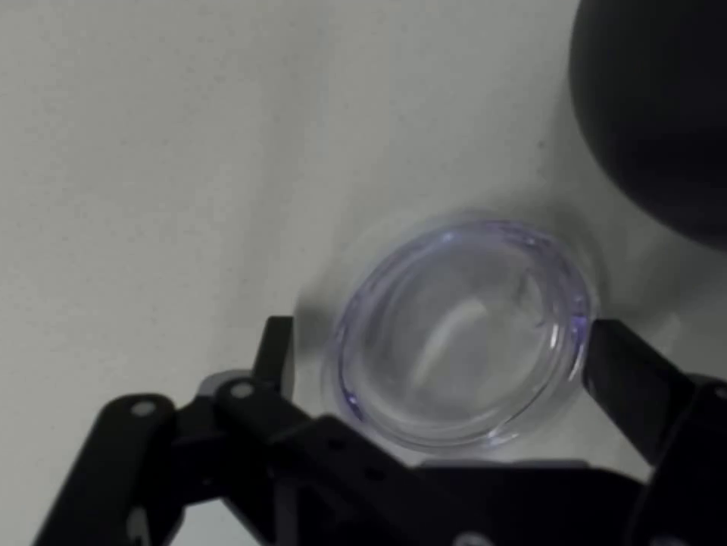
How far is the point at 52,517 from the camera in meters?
0.079

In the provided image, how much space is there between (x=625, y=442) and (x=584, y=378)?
51 millimetres

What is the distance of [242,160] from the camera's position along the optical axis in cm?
14.6

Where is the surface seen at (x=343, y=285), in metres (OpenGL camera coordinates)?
(-0.006, -0.004, -0.163)

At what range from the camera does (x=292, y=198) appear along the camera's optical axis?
0.496 ft

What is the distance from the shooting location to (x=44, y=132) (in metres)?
0.136

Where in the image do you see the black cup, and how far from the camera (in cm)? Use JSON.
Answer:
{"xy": [707, 128], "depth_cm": 9.1}

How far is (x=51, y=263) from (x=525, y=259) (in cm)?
13.5

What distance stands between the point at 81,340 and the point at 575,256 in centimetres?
14.8

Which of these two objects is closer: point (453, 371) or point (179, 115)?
point (179, 115)

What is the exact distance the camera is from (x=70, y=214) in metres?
0.145

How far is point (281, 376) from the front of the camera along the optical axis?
12.8 centimetres

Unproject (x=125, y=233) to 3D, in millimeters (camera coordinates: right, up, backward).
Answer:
(-65, 11, -148)

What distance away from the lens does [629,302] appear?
17.8 cm

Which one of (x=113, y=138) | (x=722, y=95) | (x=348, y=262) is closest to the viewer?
(x=722, y=95)

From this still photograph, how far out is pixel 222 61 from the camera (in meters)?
0.136

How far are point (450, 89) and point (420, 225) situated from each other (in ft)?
0.122

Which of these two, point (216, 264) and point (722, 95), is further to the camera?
point (216, 264)
